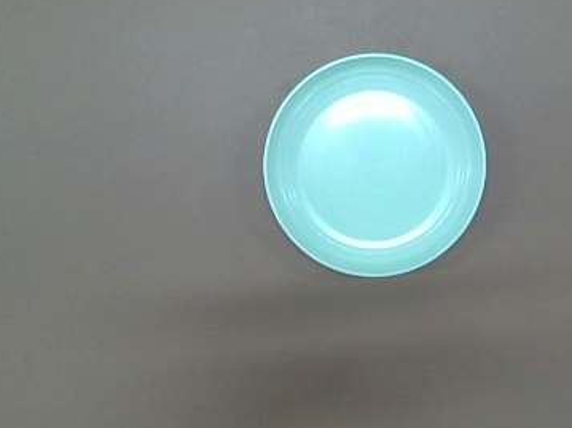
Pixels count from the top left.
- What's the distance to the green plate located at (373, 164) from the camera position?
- I'd estimate 56.3 centimetres.
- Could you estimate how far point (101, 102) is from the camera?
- Roughly 58.6 centimetres.
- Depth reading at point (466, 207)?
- Depth: 54.5 centimetres.
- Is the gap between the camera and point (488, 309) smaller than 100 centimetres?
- yes
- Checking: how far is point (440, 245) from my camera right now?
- It's about 55.2 centimetres away.
